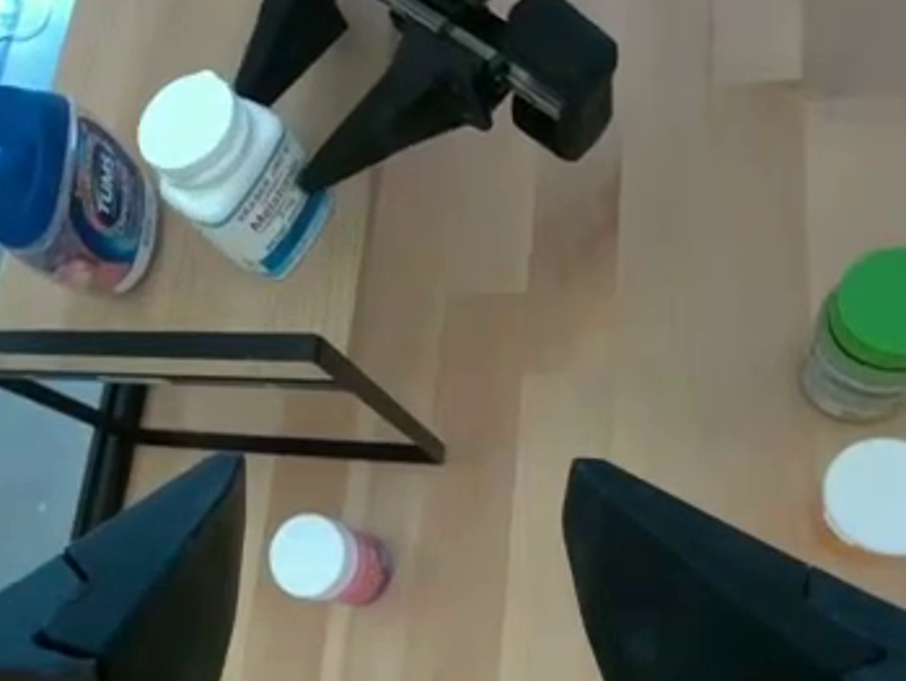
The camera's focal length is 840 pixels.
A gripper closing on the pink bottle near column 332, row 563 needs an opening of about 3.9 cm.
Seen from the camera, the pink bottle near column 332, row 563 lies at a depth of 38.2 cm.
